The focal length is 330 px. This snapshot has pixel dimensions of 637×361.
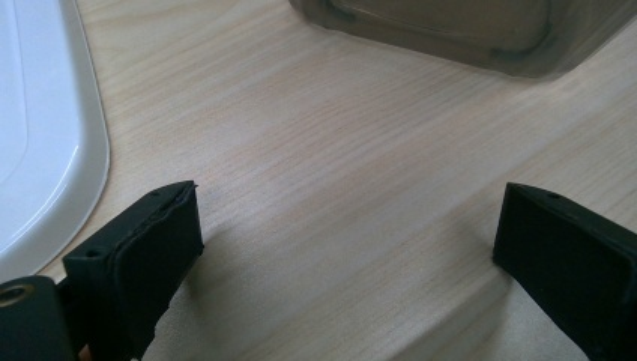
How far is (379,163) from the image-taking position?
0.116 m

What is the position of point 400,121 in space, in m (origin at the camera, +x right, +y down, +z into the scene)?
(0.031, -0.023, 0.124)

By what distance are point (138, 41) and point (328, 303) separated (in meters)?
0.134

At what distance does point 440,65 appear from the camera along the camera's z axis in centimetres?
13.7

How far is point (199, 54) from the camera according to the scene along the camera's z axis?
0.138 m

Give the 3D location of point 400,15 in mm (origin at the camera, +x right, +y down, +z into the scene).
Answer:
(37, -74, 146)

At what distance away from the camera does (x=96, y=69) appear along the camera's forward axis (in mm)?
134

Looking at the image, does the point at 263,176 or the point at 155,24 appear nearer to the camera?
the point at 263,176

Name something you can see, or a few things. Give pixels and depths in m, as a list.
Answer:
- white lid [38,136]: 0.105 m

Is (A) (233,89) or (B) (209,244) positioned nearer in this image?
(B) (209,244)

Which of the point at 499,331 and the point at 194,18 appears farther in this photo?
the point at 194,18

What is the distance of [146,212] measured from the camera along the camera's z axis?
71mm

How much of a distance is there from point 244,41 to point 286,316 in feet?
0.370

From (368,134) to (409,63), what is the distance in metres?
0.040

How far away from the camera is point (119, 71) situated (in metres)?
0.134

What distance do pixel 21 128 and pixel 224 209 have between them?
3.00 inches

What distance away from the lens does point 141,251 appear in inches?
2.55

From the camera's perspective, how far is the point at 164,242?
0.236 ft
